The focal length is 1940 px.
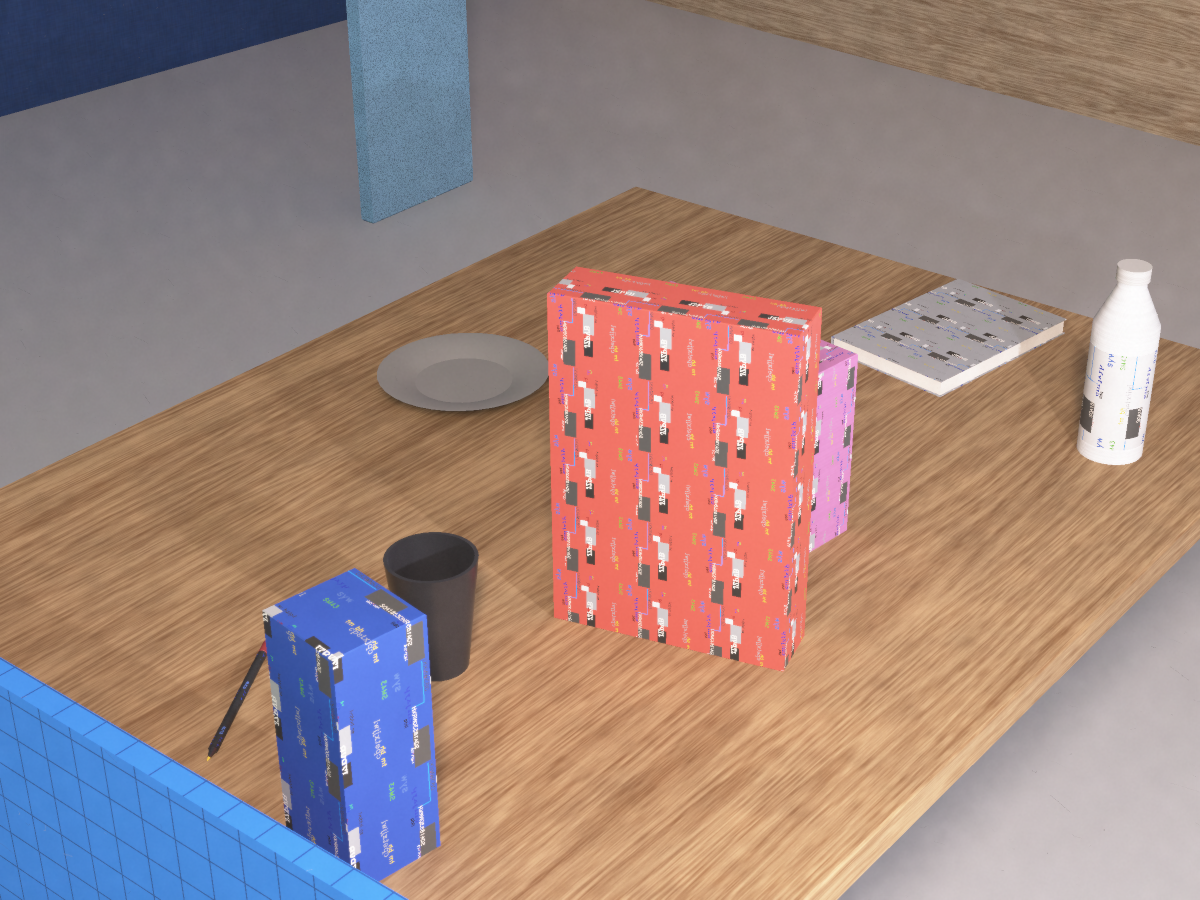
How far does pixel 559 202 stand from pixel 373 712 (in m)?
3.002

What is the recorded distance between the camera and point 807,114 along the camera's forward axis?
15.159 feet

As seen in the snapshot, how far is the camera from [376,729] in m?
1.233

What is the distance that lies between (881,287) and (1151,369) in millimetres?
437

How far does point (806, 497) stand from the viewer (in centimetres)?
145.6

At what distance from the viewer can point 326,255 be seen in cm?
390.6

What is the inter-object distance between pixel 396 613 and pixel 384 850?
170 mm

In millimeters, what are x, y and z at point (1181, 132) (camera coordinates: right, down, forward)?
(1332, -727, 4436)

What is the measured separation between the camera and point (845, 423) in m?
1.611

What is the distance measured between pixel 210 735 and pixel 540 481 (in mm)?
437

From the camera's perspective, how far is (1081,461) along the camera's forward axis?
177.5 centimetres

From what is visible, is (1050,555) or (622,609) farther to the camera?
(1050,555)

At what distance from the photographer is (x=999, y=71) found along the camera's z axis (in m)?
4.721

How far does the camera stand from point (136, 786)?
1.242 meters

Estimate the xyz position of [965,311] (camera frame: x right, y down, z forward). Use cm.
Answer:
(38.1, -14.4, 201.8)

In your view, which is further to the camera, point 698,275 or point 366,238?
point 366,238

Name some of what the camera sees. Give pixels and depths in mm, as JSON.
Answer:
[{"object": "book", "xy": [949, 336], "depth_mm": 1966}, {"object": "plate", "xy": [463, 371], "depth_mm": 1934}]

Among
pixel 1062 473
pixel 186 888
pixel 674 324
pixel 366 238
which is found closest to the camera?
pixel 186 888
